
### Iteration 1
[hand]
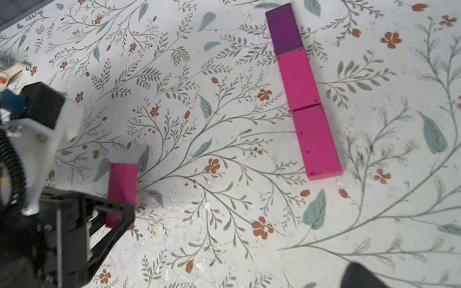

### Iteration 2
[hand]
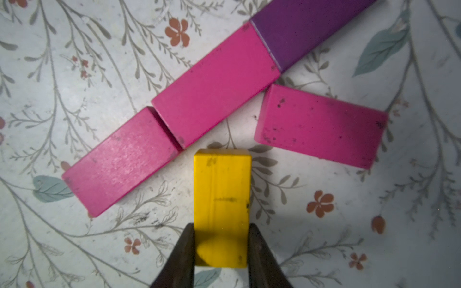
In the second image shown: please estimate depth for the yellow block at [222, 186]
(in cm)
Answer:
8.4
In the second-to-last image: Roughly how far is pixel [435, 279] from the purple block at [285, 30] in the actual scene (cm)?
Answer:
23.8
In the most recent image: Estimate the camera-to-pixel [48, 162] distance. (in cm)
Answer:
10.2
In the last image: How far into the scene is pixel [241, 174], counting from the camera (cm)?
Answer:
8.3
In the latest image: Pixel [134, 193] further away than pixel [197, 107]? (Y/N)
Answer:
Y
